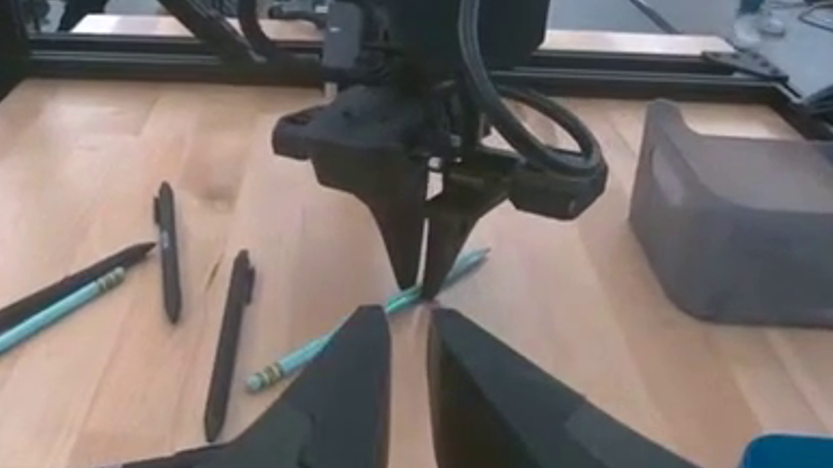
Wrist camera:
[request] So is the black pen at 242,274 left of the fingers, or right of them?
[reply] Left.
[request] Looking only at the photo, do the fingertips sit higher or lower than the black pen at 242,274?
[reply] Lower.
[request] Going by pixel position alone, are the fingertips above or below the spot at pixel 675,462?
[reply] Above.
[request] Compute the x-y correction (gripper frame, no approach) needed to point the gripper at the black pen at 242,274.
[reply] 6.8 centimeters left, then 11.3 centimeters down.
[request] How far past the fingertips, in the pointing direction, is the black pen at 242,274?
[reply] 29.5 centimeters.
